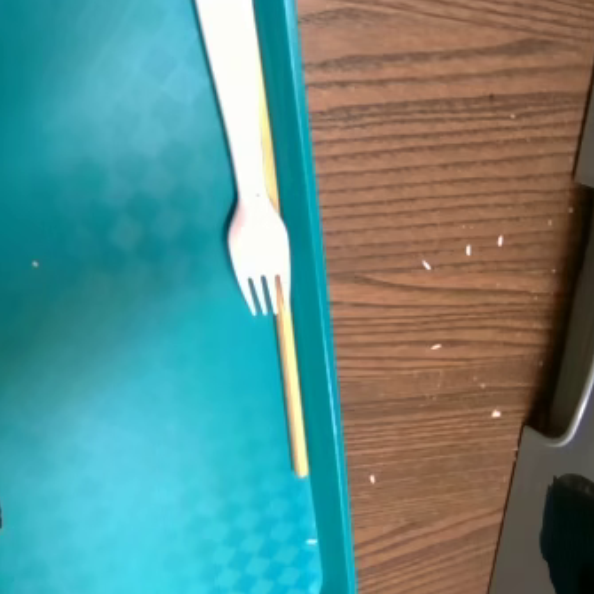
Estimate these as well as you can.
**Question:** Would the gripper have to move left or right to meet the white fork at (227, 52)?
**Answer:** Left

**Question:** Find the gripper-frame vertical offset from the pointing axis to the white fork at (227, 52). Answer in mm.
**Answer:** Up by 58 mm

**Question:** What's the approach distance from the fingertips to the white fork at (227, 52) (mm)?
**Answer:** About 168 mm

